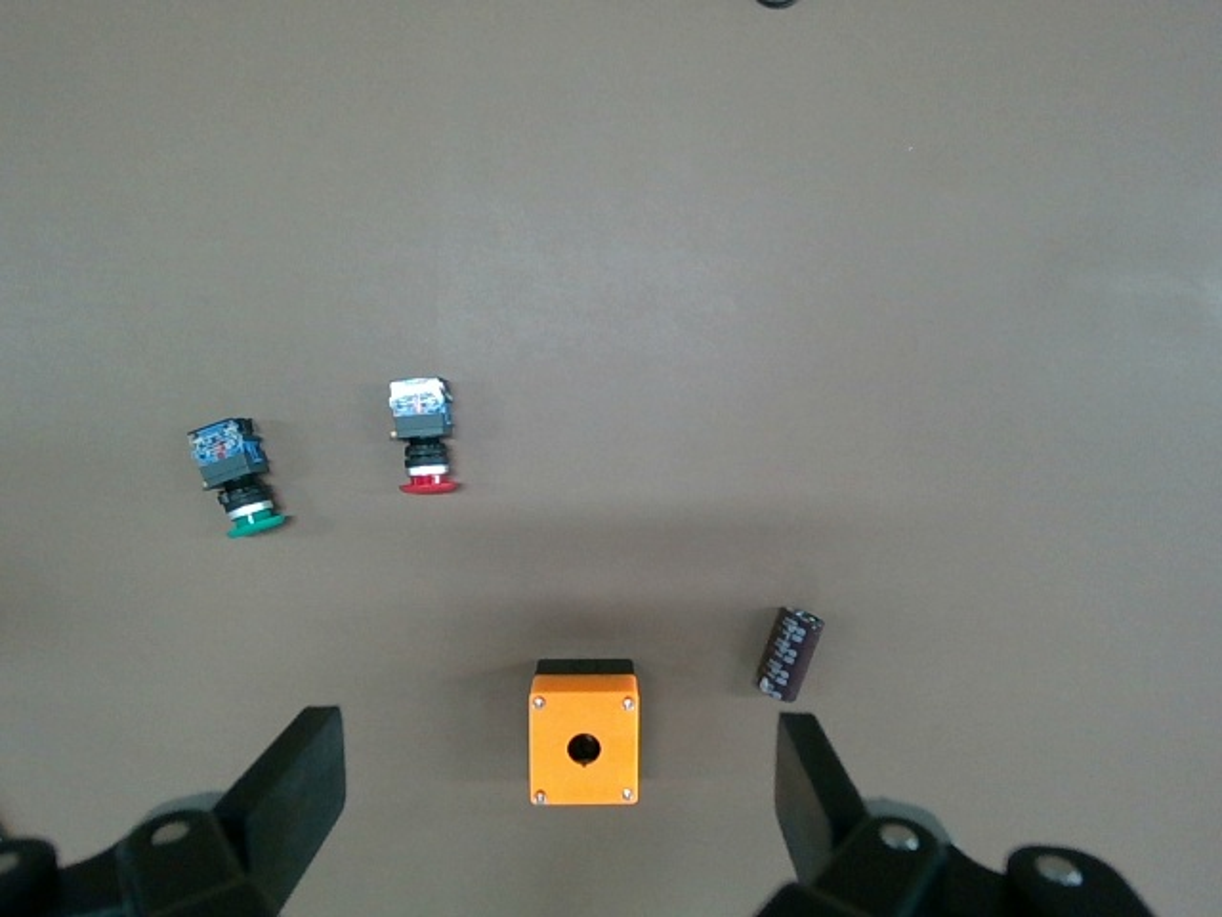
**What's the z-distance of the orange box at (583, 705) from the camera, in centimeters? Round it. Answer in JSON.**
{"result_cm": 49}

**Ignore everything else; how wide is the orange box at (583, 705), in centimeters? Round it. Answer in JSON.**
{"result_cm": 7}

